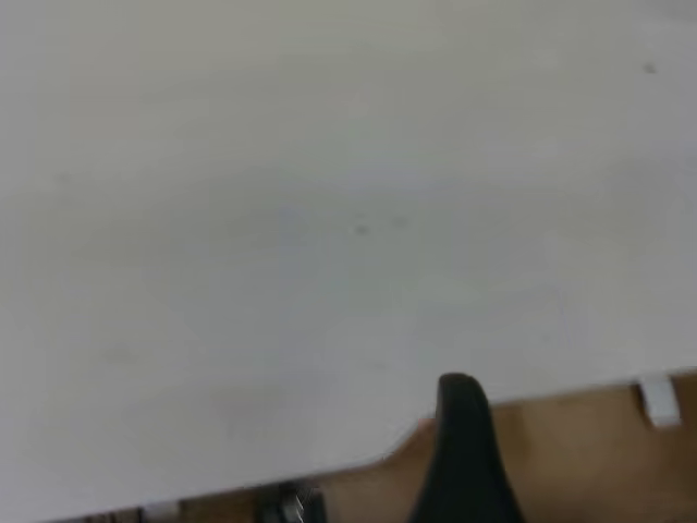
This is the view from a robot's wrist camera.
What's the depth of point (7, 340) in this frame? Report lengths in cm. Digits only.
43.4
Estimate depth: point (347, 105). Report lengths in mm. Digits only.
511
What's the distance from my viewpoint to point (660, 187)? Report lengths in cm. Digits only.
52.1
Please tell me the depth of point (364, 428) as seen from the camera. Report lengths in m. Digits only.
0.443
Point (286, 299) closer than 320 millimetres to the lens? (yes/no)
No.
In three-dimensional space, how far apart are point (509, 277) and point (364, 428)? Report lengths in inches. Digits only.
6.0
